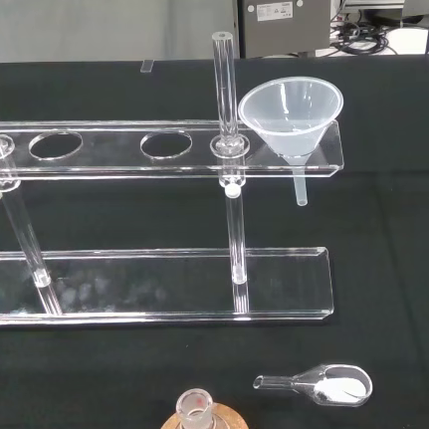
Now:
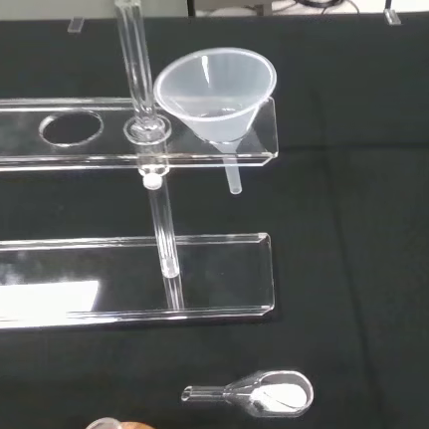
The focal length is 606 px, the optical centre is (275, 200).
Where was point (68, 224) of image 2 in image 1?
[146, 237]
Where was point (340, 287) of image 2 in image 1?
[394, 296]
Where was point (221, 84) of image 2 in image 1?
[294, 107]
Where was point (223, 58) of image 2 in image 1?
[297, 85]
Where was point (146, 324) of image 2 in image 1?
[218, 324]
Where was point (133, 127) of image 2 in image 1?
[218, 144]
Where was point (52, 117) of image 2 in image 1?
[149, 136]
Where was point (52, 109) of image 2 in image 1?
[148, 130]
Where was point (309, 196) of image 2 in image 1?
[362, 216]
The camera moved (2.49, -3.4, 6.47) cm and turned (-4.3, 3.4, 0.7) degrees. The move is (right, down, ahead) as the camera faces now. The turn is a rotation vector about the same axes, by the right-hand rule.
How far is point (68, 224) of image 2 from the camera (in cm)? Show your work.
Same point in image 1: (146, 237)
Lens distortion: small
With the camera's turn undone = (146, 237) rotated by (4.3, -3.4, -0.7) degrees = (108, 193)
Parallax in x = 108 - 68 = 40 px
Pixels from centre = 108 - 275 = -167 px
Depth = (focal length * move right - pixels from centre * move ahead) / parallax = (606 * 2.49 - (-167) * 6.47) / 40 = (1508.94 - (-1080.49)) / 40 = 2589.43 / 40 = 64.7 cm
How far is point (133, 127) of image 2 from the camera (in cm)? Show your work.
Same point in image 1: (218, 144)
Lens distortion: small
With the camera's turn undone = (218, 144) rotated by (4.3, -3.4, -0.7) degrees = (180, 98)
Parallax in x = 180 - 133 = 47 px
Pixels from centre = 180 - 275 = -95 px
Depth = (focal length * move right - pixels from centre * move ahead) / parallax = (606 * 2.49 - (-95) * 6.47) / 47 = (1508.94 - (-614.65)) / 47 = 2123.59 / 47 = 45.2 cm
